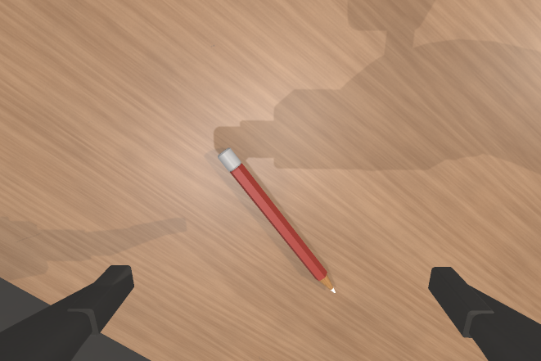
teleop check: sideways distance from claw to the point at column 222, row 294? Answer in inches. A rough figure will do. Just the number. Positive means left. +2
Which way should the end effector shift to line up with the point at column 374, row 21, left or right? right
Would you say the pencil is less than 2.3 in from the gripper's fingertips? No
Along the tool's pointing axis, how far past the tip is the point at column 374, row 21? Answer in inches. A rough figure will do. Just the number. 4
